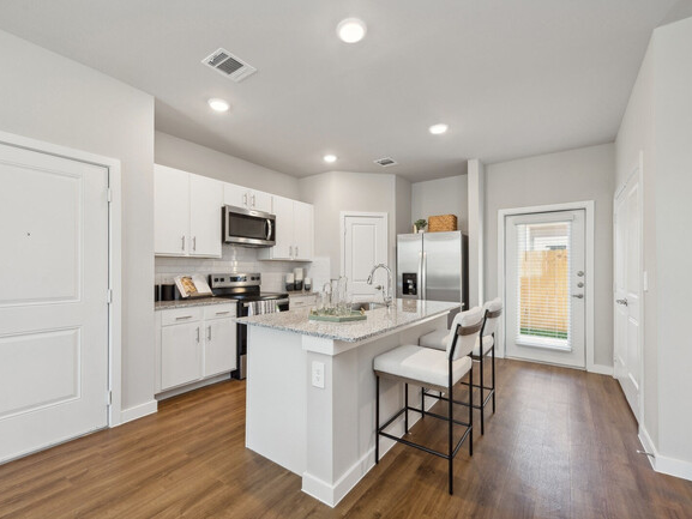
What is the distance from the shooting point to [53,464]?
2020 millimetres

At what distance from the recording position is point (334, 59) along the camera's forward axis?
236 centimetres

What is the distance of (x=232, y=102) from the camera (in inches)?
115

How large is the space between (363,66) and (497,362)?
381cm

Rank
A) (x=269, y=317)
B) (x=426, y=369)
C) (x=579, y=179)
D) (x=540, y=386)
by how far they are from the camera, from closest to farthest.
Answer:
1. (x=426, y=369)
2. (x=269, y=317)
3. (x=540, y=386)
4. (x=579, y=179)

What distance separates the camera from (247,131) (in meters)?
3.53

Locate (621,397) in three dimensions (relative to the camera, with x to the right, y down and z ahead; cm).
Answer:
(259, 130, 325)

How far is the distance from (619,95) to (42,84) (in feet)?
14.5

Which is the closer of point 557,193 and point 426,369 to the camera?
point 426,369

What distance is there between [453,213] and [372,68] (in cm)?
329

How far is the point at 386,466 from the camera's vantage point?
2064 mm

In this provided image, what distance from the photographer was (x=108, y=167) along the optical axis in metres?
2.51

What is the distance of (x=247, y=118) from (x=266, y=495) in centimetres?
304

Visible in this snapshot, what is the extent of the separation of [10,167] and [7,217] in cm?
32

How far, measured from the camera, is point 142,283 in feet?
8.97

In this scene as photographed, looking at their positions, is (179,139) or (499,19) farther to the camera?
(179,139)

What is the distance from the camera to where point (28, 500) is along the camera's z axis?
170 cm

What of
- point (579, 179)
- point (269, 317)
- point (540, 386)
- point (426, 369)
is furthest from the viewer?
point (579, 179)

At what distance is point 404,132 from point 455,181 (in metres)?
1.99

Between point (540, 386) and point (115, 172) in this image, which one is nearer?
point (115, 172)

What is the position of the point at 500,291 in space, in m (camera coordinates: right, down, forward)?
(2.06, 0.43, 4.58)

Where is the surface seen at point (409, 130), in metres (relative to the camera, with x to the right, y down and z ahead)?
(0.67, -1.37, 3.59)

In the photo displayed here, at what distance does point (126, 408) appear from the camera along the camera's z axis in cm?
259
